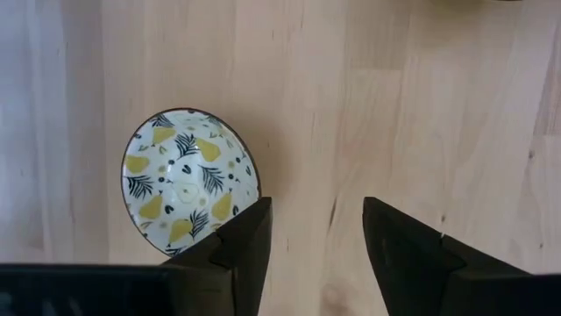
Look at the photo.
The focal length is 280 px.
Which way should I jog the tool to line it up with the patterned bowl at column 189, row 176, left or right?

With respect to the fingers, the patterned bowl at column 189, row 176 is located on the left.

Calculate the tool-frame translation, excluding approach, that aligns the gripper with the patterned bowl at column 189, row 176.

The sideways and vertical offset from the gripper's axis to the patterned bowl at column 189, row 176 is 3.9 in to the left and 2.0 in down.

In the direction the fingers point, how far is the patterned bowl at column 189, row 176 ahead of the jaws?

The forward distance from the fingertips along the gripper's axis to the patterned bowl at column 189, row 176 is 5.9 in.

